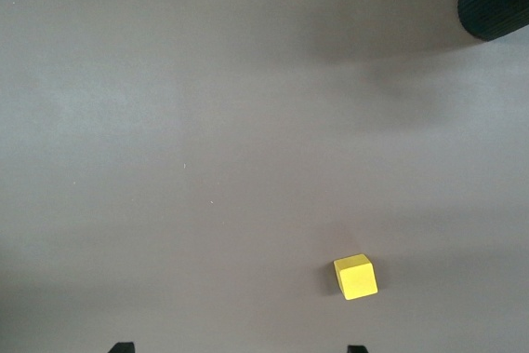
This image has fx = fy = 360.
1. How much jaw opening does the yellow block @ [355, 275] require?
around 5 centimetres
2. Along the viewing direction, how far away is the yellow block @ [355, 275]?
around 53 centimetres
